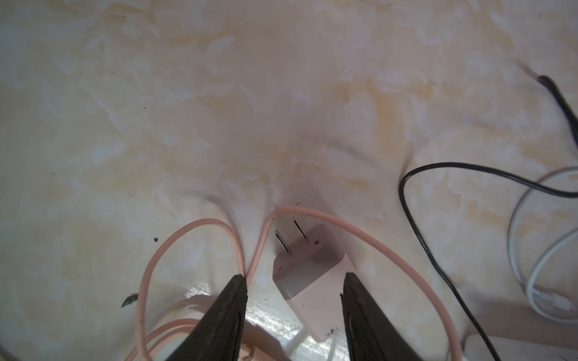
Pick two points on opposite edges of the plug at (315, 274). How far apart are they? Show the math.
Physical size: about 4.1 cm
Endpoints: (283, 296), (346, 254)
Apparent size = sqrt((346 - 283)^2 + (296 - 254)^2) = 76 px
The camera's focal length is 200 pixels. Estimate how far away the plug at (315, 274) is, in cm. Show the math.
Depth = focal length * physical size / apparent size = 200 * 4.1 / 76 = 10.8 cm
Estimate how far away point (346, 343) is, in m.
0.139
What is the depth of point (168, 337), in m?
0.133
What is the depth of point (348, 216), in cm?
13.6
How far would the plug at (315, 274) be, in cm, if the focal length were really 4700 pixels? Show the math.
Depth = focal length * physical size / apparent size = 4700 * 4.1 / 76 = 253.6 cm
